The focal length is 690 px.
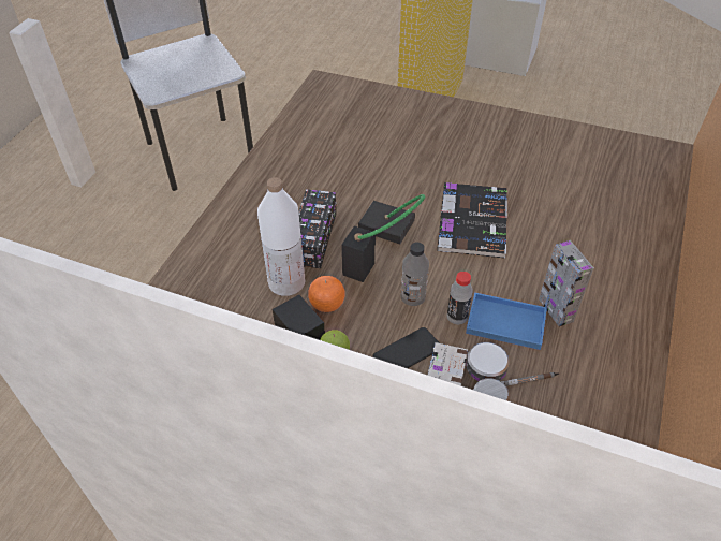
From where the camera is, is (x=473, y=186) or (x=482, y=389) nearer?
(x=482, y=389)

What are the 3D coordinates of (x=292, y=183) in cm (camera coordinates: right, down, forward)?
(-18.6, -23.9, 187.4)

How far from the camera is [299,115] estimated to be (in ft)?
6.828

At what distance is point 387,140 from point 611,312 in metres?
0.795

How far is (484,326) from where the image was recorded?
5.062 ft

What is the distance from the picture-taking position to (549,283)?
1.531 meters

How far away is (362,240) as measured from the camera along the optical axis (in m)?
1.571

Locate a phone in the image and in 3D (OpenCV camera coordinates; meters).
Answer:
[409,349], at (0.105, 0.170, 1.495)

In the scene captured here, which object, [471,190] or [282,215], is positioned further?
[471,190]

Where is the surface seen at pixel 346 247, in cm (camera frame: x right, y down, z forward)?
(-3.3, -5.3, 156.8)

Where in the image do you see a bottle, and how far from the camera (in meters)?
(281,239), 1.468 meters

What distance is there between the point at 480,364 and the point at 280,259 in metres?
0.482

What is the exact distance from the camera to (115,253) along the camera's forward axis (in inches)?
109.70

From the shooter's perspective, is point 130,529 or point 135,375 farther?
point 130,529

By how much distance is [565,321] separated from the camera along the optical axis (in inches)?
60.61

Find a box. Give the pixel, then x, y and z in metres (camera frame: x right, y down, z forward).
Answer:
(298,318), at (-0.134, 0.103, 1.487)

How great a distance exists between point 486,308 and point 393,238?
0.965ft

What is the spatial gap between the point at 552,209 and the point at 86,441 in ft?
4.052

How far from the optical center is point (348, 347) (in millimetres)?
1460

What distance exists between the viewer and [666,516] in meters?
0.748
